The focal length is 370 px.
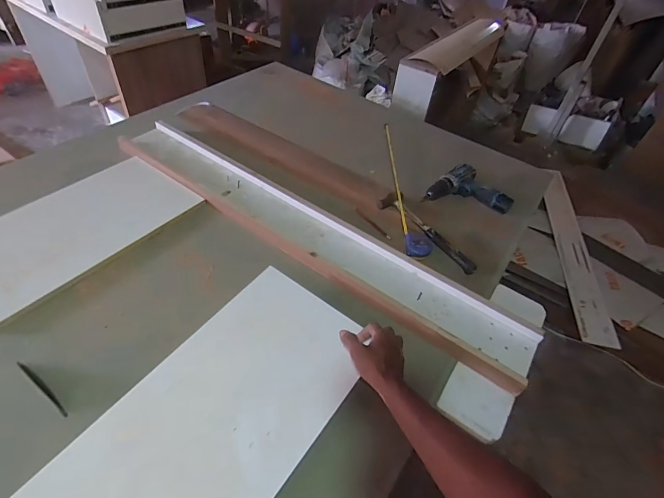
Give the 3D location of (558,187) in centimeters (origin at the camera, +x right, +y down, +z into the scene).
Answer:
(132.4, -35.8, 216.1)

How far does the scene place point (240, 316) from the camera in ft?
2.322

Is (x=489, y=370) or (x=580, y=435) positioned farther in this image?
(x=580, y=435)

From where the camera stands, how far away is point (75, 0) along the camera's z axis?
199.8 centimetres

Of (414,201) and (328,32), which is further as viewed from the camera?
(328,32)

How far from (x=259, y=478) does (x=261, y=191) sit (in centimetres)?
68.3

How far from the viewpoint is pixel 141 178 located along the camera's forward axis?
1080 mm

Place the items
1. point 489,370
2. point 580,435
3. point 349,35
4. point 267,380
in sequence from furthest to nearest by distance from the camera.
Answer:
point 349,35 > point 580,435 > point 489,370 > point 267,380

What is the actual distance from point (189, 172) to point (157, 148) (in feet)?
0.490

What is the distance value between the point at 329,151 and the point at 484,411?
107.6 cm

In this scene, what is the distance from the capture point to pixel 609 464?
146.8 centimetres

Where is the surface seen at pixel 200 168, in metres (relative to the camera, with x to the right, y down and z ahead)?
(-0.384, -0.235, 1.079)

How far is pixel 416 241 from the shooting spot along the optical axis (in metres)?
0.937

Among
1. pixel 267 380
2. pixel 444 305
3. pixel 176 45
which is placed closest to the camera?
pixel 267 380

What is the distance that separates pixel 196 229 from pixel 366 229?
1.420 feet

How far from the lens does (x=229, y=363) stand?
2.115ft

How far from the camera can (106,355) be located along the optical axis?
0.692 metres

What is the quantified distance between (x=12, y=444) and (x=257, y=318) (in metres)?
0.414

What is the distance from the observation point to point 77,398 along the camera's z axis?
24.87 inches

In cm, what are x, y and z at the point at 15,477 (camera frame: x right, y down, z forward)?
(-46.0, 33.3, 53.7)

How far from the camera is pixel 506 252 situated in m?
0.976

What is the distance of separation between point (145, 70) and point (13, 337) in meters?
1.972

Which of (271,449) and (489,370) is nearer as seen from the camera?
(271,449)
